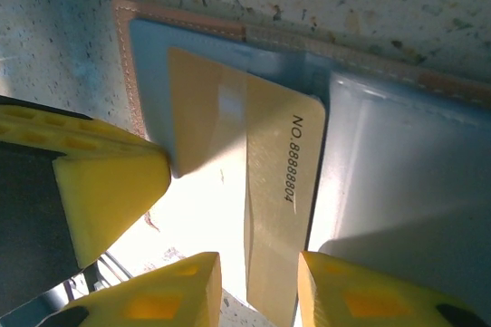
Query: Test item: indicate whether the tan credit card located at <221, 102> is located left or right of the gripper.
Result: Left
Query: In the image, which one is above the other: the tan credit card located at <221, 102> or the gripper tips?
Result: The tan credit card located at <221, 102>
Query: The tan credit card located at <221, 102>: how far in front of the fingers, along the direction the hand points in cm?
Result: Around 2.6 centimeters
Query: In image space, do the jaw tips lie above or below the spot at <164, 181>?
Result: Below
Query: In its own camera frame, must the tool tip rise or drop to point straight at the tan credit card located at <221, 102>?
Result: Up
